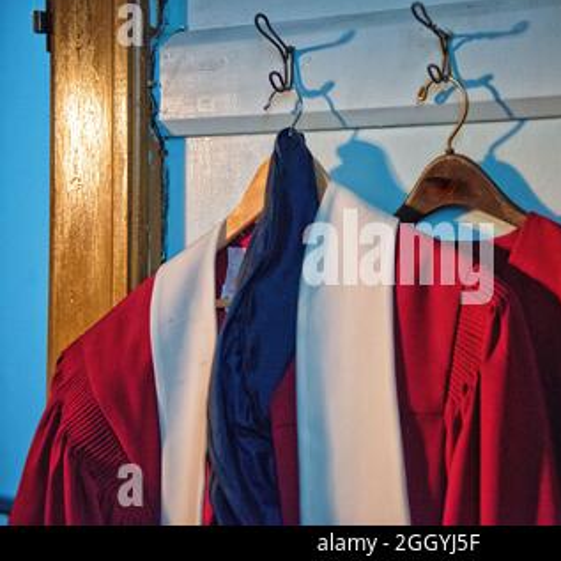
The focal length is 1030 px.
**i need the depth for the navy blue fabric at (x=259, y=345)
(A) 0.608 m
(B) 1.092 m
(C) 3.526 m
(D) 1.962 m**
(B) 1.092 m

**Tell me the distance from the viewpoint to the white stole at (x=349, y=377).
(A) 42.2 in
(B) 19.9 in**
(A) 42.2 in

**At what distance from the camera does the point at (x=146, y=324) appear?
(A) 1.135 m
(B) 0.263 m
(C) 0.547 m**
(A) 1.135 m

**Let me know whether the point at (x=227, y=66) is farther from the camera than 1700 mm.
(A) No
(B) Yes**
(A) No

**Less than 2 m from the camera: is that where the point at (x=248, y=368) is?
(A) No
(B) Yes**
(B) Yes

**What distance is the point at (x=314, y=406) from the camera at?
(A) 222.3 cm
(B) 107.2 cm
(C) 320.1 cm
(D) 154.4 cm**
(B) 107.2 cm

